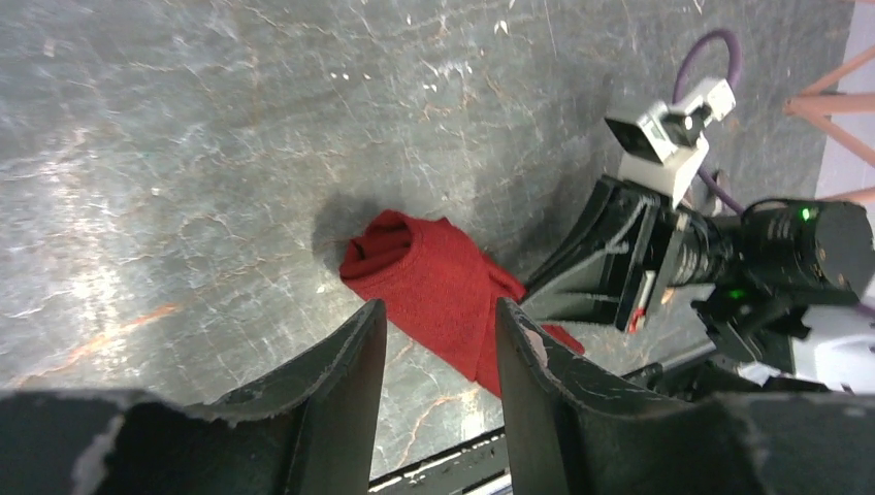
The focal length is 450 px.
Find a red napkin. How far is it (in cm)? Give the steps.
Pixel: (417, 265)
Opposite edges: (410, 336), (479, 251)
Span in pixels = √((479 - 410)² + (336 - 251)²) = 109 px
Real span ≈ 7.2 cm
Depth = focal length · real span / span in pixels = 450 · 7.2 / 109 = 29.7 cm
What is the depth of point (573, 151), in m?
0.375
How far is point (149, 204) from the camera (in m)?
0.228
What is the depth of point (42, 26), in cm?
19.4
